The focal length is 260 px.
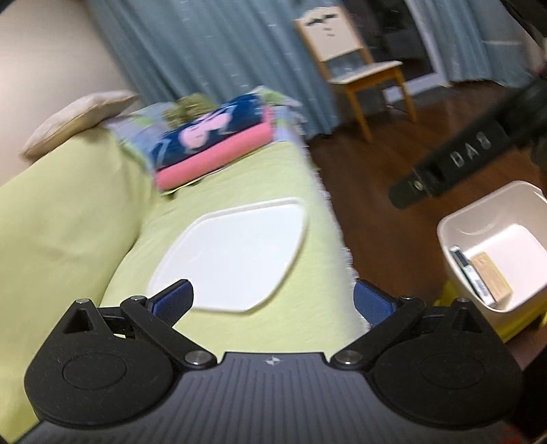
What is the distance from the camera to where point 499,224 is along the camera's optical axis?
421 millimetres

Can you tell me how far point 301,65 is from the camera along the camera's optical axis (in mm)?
1522

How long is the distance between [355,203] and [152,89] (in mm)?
1583

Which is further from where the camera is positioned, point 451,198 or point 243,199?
point 451,198

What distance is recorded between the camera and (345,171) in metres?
1.320

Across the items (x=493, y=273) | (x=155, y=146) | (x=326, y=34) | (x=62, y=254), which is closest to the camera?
(x=493, y=273)

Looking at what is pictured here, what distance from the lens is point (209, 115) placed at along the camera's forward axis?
0.936 m

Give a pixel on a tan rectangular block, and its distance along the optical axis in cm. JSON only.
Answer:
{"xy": [492, 278], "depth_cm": 31.5}

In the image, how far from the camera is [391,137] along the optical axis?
1375 mm

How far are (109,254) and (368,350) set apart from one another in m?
0.759

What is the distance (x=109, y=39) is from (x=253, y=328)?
2174mm

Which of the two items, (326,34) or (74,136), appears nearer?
(74,136)

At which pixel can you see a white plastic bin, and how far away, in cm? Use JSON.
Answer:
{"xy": [455, 236], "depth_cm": 43.9}

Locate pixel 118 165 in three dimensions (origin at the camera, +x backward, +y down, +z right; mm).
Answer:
(-796, -205, -580)

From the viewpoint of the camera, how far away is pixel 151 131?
3.366ft

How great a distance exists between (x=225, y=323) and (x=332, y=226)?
10.35 inches

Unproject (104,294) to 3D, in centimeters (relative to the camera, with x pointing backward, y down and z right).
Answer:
(-54.7, 19.2, -45.4)

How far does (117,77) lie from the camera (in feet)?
4.541

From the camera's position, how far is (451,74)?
5.070 feet
